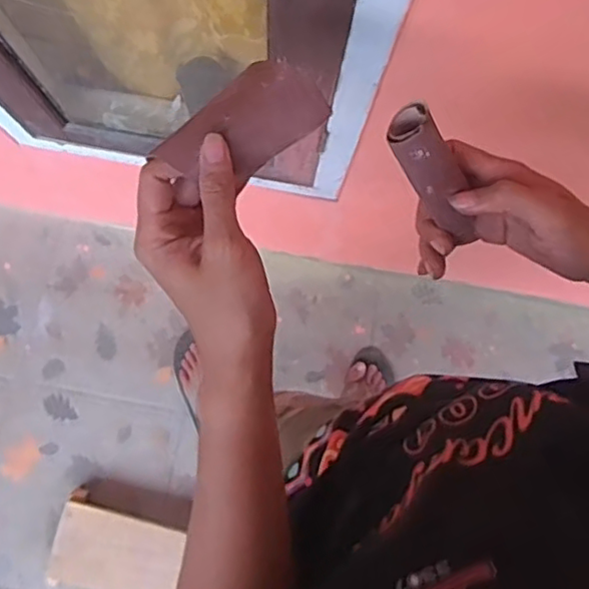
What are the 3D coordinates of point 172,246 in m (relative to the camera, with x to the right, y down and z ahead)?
(-0.071, -0.032, 0.375)

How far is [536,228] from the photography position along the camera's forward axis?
394 mm

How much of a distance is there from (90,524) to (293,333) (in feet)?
1.832

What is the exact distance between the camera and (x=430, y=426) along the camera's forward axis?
0.459 meters

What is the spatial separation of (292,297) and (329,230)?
0.181 metres

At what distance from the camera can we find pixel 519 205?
15.23 inches

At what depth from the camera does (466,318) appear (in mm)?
1589

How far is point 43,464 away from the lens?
1.513 meters

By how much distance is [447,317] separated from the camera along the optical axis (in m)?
1.588

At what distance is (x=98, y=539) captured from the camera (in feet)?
4.634

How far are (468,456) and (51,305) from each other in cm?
130.3

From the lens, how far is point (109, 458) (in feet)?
4.974

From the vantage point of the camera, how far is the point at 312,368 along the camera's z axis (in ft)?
5.014

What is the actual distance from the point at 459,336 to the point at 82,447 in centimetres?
90.1

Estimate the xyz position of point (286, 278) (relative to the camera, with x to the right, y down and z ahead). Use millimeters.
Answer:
(-18, -56, 1526)

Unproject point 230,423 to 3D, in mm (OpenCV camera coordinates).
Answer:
(-38, 69, 402)
